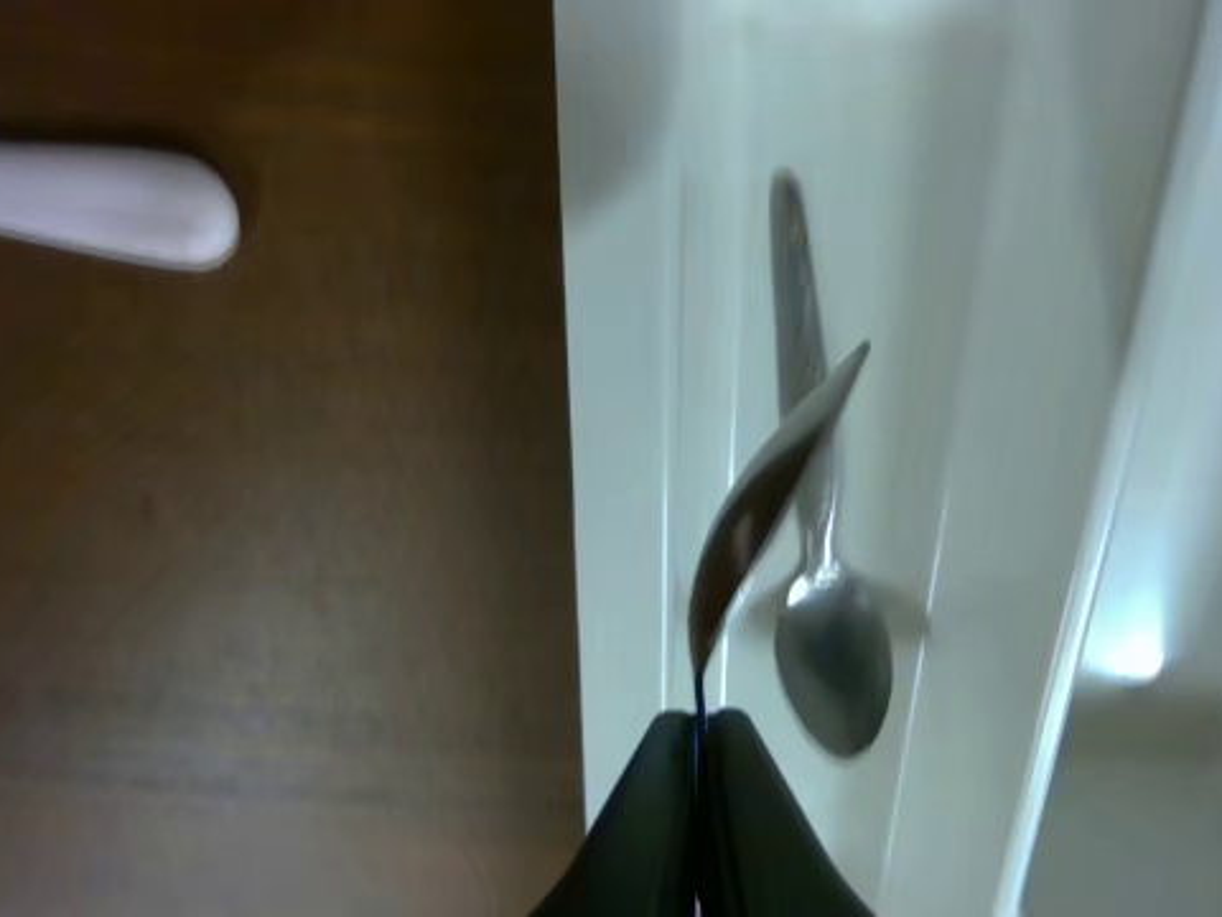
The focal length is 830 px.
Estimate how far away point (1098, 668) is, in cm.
21.5
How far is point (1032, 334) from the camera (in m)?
0.180
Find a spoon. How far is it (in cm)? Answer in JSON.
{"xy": [110, 202], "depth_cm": 17.5}
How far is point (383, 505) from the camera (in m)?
0.203
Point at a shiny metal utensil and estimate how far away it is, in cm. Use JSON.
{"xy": [836, 663], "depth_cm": 21.4}
